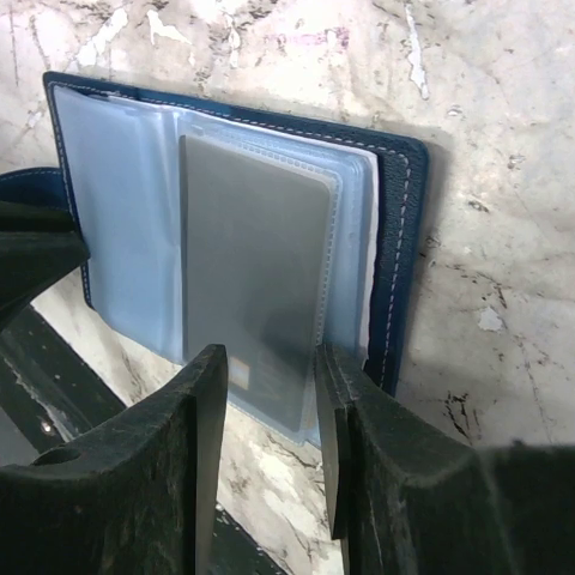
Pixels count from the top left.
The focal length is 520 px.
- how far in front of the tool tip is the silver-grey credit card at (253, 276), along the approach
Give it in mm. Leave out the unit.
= 22
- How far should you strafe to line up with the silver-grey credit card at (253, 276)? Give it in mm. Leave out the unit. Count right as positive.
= -6
